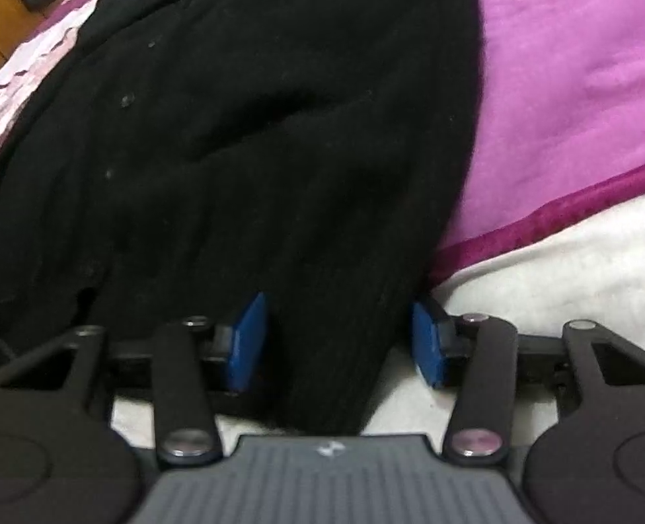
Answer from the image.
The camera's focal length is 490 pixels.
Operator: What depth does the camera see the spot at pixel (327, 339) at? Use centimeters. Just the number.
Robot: 13
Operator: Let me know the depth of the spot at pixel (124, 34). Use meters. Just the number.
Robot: 0.34
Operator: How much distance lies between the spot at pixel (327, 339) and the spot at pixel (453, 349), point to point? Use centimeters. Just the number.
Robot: 4
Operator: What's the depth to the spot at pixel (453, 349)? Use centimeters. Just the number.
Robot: 10
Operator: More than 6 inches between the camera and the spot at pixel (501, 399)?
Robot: No.
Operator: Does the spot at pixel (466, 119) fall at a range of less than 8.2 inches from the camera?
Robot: Yes.
